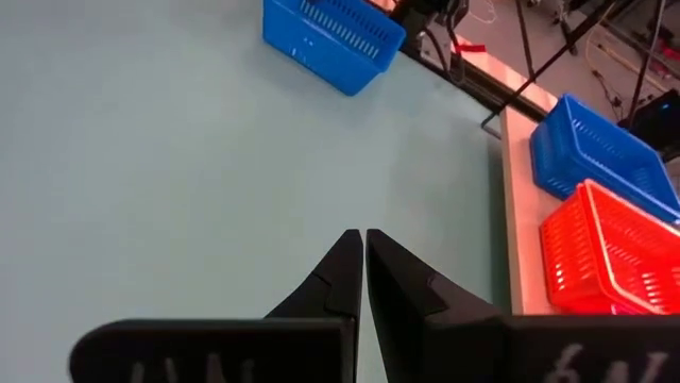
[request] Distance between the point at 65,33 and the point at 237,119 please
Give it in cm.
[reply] I get 15.7 cm.
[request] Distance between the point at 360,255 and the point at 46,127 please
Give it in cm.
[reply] I get 27.6 cm.
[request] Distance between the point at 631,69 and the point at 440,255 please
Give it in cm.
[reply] I get 521.2 cm.
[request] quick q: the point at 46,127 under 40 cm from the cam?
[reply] yes
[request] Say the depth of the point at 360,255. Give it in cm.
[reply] The point at 360,255 sits about 8.6 cm away.
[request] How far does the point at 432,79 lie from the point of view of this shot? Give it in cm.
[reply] It's about 50.3 cm away.
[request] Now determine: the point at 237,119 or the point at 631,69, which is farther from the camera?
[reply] The point at 631,69.
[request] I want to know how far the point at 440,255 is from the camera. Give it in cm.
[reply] The depth is 33.9 cm.
